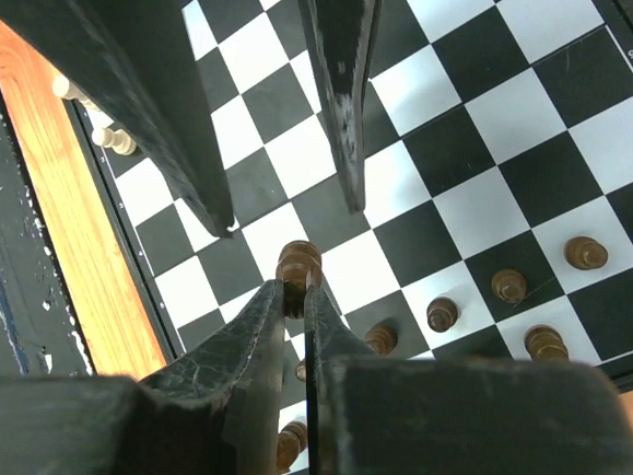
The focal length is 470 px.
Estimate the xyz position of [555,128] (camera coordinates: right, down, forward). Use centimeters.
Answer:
(11.5, -5.2, 22.6)

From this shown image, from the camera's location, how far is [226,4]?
28.4 centimetres

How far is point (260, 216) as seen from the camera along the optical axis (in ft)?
0.913

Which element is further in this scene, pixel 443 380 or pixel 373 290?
pixel 373 290

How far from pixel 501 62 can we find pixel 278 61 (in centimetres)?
12.2

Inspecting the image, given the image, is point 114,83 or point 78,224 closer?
point 114,83

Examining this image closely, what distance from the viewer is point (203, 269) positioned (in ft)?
0.957

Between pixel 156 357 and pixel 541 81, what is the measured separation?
0.293 meters

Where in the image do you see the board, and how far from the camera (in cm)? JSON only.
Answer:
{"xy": [499, 109], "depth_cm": 23.4}

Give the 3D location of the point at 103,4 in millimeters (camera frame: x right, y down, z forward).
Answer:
(-40, -44, 88)

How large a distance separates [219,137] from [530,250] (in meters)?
0.186

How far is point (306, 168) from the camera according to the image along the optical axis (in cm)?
26.8

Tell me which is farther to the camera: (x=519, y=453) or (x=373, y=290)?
(x=373, y=290)

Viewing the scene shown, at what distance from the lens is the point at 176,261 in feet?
0.980

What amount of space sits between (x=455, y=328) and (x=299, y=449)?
109mm

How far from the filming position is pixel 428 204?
0.807 feet

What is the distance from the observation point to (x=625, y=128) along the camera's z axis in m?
0.217

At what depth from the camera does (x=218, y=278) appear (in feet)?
0.946
